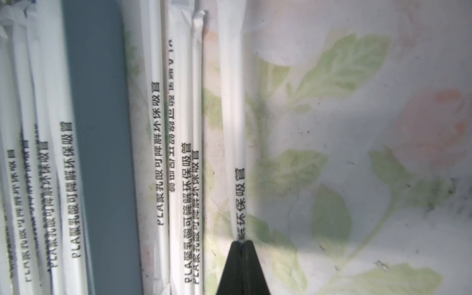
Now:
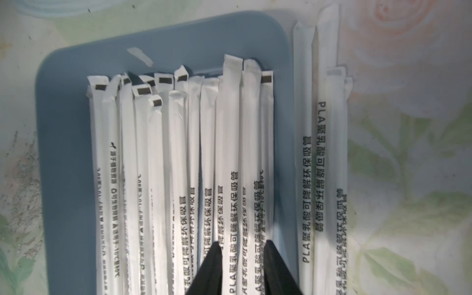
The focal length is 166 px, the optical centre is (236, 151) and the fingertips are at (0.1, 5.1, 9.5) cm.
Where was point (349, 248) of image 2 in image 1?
[207, 210]
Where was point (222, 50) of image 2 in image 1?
out of view
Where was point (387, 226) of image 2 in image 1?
[243, 186]
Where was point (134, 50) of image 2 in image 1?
out of view
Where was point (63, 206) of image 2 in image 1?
out of view
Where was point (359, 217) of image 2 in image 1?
[217, 177]
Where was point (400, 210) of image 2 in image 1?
[255, 170]
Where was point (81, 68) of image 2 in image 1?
out of view
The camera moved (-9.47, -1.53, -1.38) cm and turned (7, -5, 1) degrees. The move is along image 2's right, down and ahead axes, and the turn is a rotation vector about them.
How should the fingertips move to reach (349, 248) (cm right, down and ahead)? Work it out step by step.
In image 1: (207, 210)
Lens distortion: small
With the camera's turn undone = (207, 210) rotated by (-7, 5, -1) degrees = (222, 234)
Parallax in x = 222 − 349 = -127 px
Pixels from centre = 222 − 236 = -14 px
Depth = (focal length × move right − pixels from centre × move ahead) / parallax = (166 × (-9.47) − (-14) × (-1.38)) / (-127) = (-1572.02 − 19.32) / (-127) = -1591.34 / (-127) = 12.5 cm
Right of the camera ≈ 8.6 cm
Down from the camera ≈ 6.9 cm
From the fingertips = (right, down, depth) − fingertips = (8.6, 6.9, 12.5) − (0.1, 5.1, 9.5) = (8.5, 1.8, 3.0) cm
If I closed now, would that point be between the fingertips? no
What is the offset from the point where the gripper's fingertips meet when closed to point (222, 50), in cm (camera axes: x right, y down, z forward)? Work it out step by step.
In image 1: out of view, so can't triangulate
Depth ≈ 12.2 cm
Right of the camera ≈ -1.0 cm
Down from the camera ≈ -6.9 cm
From the fingertips = (right, down, depth) − fingertips = (-1.0, -6.9, 12.2) − (0.1, 5.1, 9.5) = (-1.1, -12.0, 2.7) cm
If I closed now, would that point be between the fingertips? no
